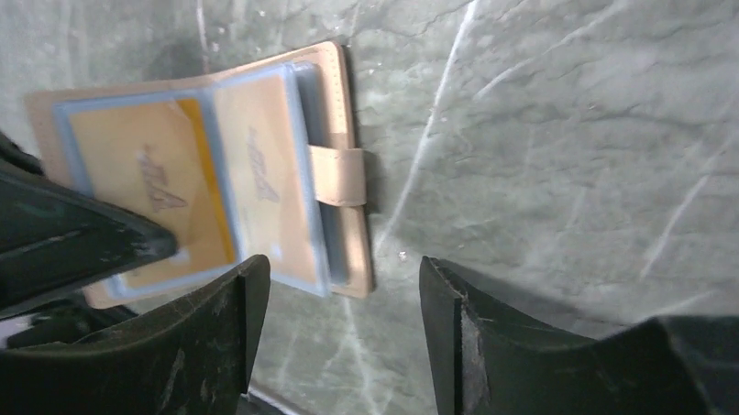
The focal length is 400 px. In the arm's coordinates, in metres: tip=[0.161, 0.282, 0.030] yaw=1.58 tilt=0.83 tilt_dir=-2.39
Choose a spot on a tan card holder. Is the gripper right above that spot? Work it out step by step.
Tan card holder: pixel (161, 142)
Spot straight below the gripper: (376, 250)
Gap right in the image ≈ -0.100 m
Gap up in the image ≈ 0.042 m
Image right, in the arm's axes = (cos(yaw), sin(yaw)) = (cos(1.58), sin(1.58)) = (-0.009, 1.000)
Image up, in the arm's axes = (-sin(yaw), cos(yaw)) = (-1.000, -0.009)
Move = gap right × image right + gap up × image up = -0.100 × (-0.009, 1.000) + 0.042 × (-1.000, -0.009) = (-0.041, -0.100) m
Goal = tip + move = (0.161, 0.282) + (-0.041, -0.100) = (0.120, 0.182) m
Length of the move = √((-0.041)² + (-0.100)²) = 0.108 m
Lined up (within 0.02 m)? 0.108 ≥ 0.02, so no
